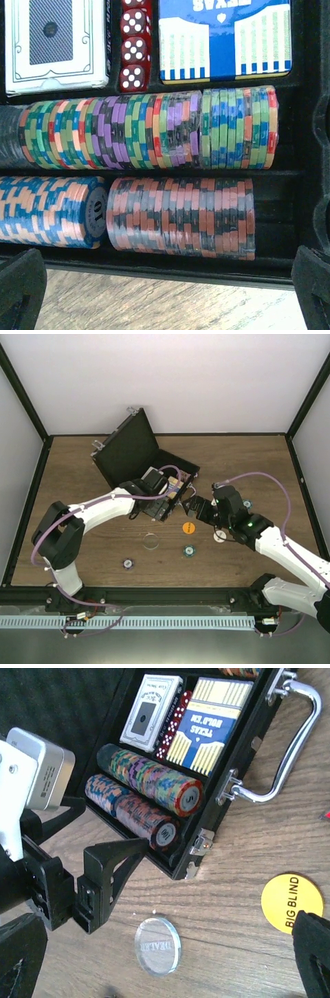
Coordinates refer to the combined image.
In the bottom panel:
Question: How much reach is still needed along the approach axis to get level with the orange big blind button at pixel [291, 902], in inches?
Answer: 3.9

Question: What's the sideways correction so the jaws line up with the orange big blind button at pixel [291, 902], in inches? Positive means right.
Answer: 3.9

